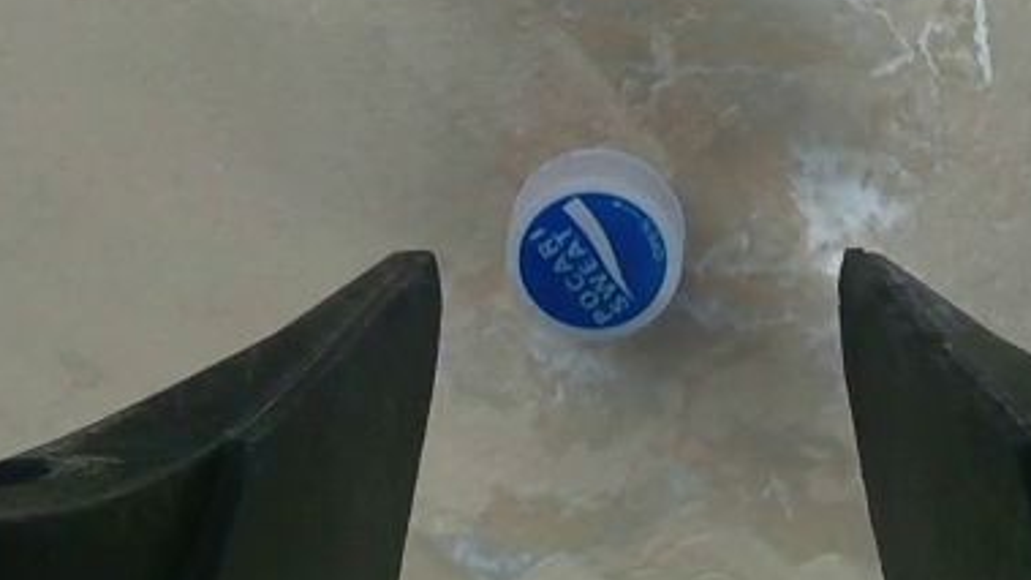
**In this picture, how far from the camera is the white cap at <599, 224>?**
17.4 cm

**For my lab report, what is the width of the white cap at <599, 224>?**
2.9 cm

